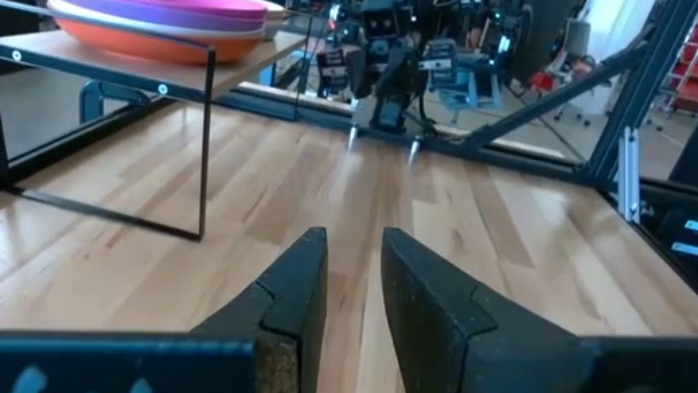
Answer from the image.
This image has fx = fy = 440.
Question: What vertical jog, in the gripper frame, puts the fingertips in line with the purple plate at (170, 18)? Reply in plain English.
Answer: In the end effector's frame, the vertical correction needed to align with the purple plate at (170, 18) is 0.053 metres up.

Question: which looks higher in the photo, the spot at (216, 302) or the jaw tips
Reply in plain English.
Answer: The jaw tips are higher in the photo.

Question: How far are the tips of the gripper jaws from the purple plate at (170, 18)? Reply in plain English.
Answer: I'd put it at 0.300 metres.

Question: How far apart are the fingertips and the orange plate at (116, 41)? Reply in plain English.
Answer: approx 0.316 metres

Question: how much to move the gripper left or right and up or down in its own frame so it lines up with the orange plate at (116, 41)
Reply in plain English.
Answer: Move the gripper 0.173 metres to the left and 0.036 metres up.

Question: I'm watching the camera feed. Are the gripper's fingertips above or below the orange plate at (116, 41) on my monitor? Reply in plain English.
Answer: The gripper's fingertips appear below the orange plate at (116, 41) in the image.

